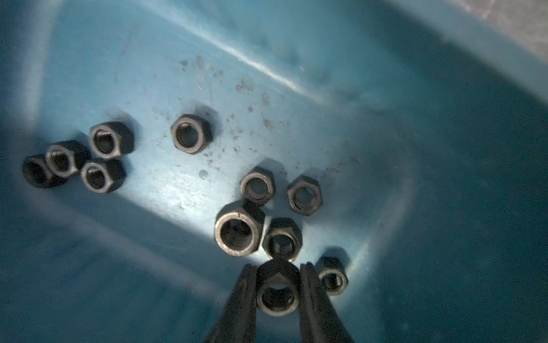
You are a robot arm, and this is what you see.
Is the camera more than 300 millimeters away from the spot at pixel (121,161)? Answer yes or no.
No.
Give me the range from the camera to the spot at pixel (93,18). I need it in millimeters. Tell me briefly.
That's 98 millimeters.
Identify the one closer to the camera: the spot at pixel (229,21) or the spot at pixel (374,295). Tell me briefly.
The spot at pixel (229,21).
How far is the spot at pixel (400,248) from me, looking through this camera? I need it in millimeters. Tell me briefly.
110 millimeters or so.
